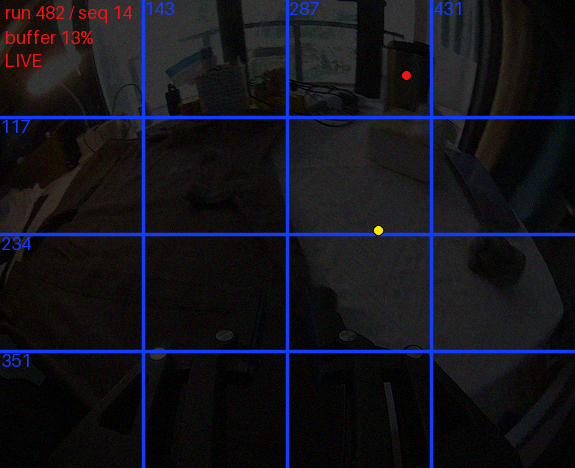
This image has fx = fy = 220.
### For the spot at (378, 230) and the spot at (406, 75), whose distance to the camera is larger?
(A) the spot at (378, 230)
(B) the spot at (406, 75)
(B) the spot at (406, 75)

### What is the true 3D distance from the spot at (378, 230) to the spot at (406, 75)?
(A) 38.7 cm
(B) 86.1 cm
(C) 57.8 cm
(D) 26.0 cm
(D) 26.0 cm

